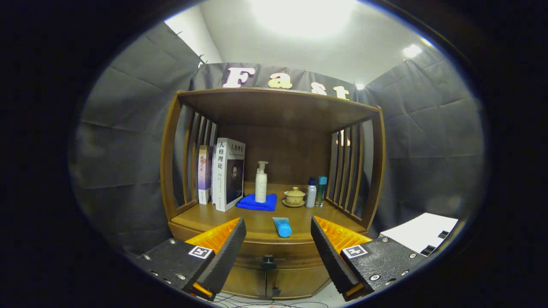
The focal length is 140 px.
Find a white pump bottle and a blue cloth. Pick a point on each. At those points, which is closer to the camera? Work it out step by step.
White pump bottle: at (261, 176), depth: about 51.4 cm
Blue cloth: at (246, 203), depth: about 46.7 cm
Depths: 46.7 < 51.4
Answer: blue cloth
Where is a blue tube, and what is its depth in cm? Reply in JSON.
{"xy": [280, 220], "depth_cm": 34.4}
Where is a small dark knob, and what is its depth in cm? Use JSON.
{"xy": [267, 257], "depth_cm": 25.2}
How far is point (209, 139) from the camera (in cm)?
52.0
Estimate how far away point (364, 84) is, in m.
1.273
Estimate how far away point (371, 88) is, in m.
1.043
